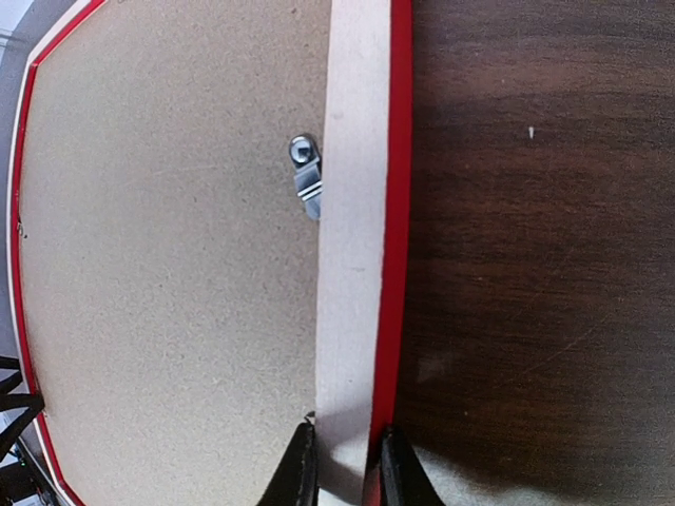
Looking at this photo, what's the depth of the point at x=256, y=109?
10.2 cm
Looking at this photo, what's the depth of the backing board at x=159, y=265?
12.6 cm
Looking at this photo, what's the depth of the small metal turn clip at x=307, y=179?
9.2 cm
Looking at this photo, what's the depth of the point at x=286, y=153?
9.8 cm
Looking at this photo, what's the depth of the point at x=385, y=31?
7.1 cm
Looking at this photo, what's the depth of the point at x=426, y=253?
8.9 cm
